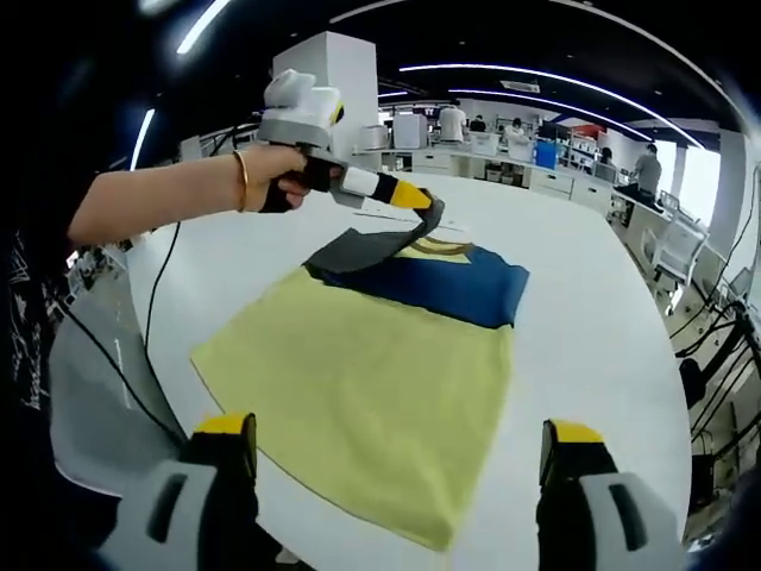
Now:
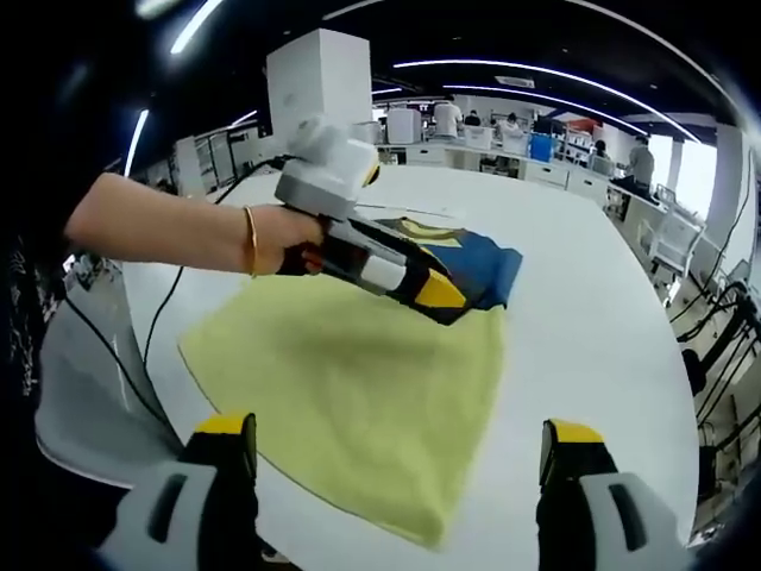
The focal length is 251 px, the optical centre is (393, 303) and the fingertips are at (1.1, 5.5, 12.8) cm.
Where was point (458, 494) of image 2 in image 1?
[467, 501]
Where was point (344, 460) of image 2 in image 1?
[355, 467]
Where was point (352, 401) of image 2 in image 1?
[364, 411]
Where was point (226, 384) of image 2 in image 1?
[239, 393]
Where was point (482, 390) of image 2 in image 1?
[489, 404]
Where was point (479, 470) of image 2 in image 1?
[487, 479]
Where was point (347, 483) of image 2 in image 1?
[359, 489]
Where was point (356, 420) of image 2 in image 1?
[367, 429]
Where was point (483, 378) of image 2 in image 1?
[490, 394]
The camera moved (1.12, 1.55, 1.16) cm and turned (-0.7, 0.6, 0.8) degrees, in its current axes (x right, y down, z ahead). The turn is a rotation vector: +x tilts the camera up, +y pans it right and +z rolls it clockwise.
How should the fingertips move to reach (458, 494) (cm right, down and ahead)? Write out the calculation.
Same point in image 1: (467, 501)
Lens distortion: too large to triangulate
Depth by eye ≈ 13.1 cm
Right of the camera ≈ 4.4 cm
Down from the camera ≈ 13.1 cm
From the fingertips = (right, down, depth) - fingertips = (4.4, 13.1, 13.1) - (1.1, 5.5, 12.8) = (3.3, 7.6, 0.3) cm
Is that point where the fingertips would close? no
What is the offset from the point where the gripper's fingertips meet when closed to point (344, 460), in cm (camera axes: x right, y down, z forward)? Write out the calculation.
Same point in image 1: (355, 467)
Lens distortion: too large to triangulate
Depth by eye ≈ 15.6 cm
Right of the camera ≈ -3.6 cm
Down from the camera ≈ 11.6 cm
From the fingertips = (right, down, depth) - fingertips = (-3.6, 11.6, 15.6) - (1.1, 5.5, 12.8) = (-4.7, 6.1, 2.8) cm
Is that point where the fingertips would close? no
